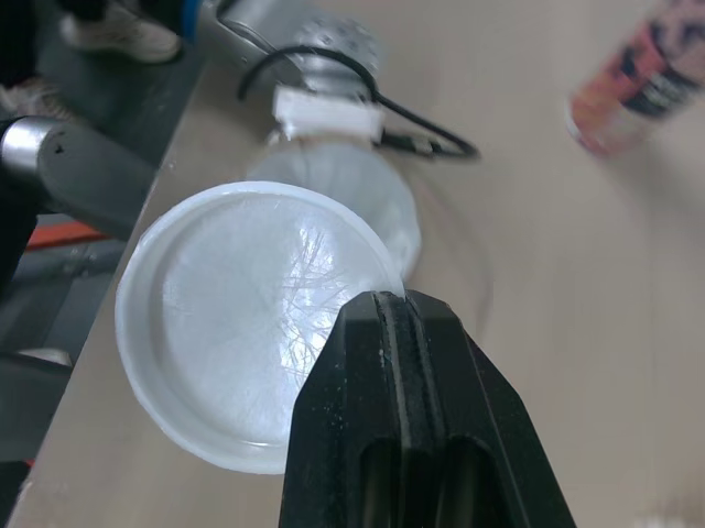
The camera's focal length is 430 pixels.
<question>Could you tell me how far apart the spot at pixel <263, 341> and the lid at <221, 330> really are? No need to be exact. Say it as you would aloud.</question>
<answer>one centimetre</answer>
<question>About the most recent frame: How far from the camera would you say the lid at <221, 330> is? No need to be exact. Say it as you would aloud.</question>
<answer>eleven centimetres</answer>
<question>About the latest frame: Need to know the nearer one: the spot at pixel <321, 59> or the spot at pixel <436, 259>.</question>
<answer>the spot at pixel <321, 59></answer>
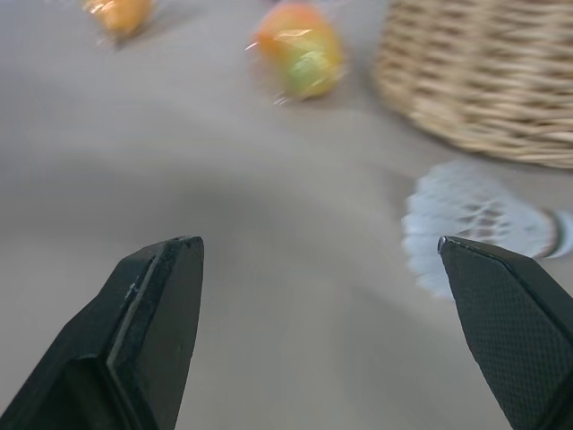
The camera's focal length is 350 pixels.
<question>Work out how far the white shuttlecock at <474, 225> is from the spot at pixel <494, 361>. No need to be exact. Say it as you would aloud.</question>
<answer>fourteen centimetres</answer>
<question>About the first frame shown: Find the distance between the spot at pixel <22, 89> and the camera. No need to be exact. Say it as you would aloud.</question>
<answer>ninety-three centimetres</answer>
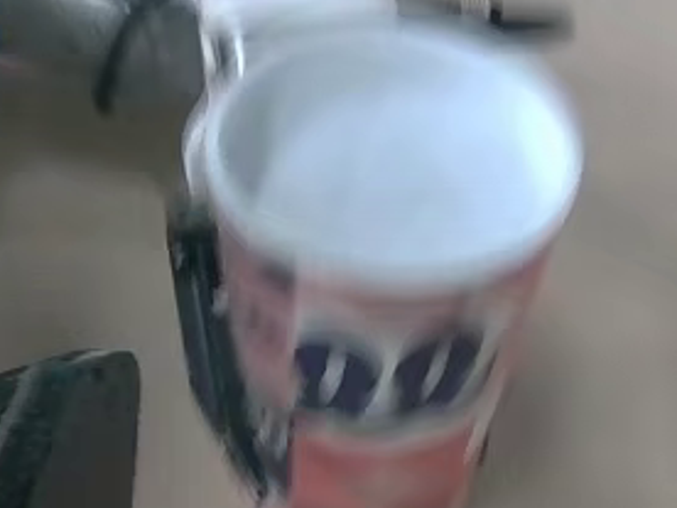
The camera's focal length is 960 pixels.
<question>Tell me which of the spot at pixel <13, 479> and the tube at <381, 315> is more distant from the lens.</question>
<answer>the tube at <381, 315></answer>
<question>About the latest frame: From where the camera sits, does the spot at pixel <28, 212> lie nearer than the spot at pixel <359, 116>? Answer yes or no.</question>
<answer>no</answer>
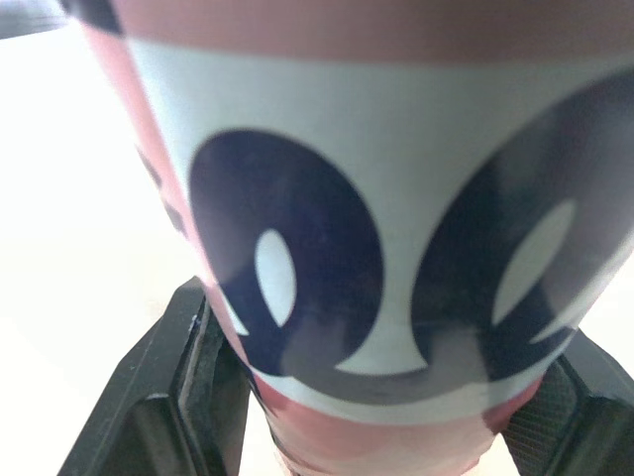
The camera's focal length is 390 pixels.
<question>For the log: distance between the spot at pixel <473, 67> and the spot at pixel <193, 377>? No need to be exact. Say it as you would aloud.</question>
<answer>six centimetres</answer>
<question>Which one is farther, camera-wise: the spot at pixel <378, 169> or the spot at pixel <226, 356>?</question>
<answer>the spot at pixel <226, 356></answer>
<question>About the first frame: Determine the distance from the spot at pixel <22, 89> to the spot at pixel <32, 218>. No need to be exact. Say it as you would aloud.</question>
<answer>seventy-five centimetres</answer>
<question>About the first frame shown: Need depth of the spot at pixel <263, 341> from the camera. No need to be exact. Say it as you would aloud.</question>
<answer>eleven centimetres</answer>
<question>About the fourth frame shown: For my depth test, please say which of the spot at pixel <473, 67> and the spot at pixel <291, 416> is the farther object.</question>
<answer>the spot at pixel <291, 416></answer>
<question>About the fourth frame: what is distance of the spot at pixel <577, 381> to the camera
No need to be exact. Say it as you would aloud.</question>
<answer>six centimetres</answer>
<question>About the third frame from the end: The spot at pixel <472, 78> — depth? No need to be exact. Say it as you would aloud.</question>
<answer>twenty-four centimetres</answer>
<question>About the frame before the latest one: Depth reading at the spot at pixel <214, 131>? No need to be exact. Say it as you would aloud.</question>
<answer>seventeen centimetres</answer>
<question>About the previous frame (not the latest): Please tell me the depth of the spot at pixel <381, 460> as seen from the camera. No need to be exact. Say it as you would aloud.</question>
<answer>twenty centimetres</answer>
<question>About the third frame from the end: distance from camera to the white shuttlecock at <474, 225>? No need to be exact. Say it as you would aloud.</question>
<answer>nineteen centimetres</answer>
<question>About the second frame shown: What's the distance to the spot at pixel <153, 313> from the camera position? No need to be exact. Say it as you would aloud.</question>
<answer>six centimetres</answer>
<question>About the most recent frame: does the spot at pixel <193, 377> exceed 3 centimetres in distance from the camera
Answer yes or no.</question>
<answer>yes</answer>
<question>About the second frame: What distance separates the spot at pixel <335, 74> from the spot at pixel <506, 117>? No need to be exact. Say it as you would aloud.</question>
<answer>fourteen centimetres</answer>
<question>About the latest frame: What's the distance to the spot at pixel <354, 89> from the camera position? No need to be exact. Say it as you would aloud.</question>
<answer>four centimetres</answer>
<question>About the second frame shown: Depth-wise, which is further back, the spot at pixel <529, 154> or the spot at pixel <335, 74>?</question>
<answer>the spot at pixel <335, 74></answer>
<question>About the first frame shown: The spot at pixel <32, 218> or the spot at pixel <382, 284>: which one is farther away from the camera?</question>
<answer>the spot at pixel <32, 218></answer>
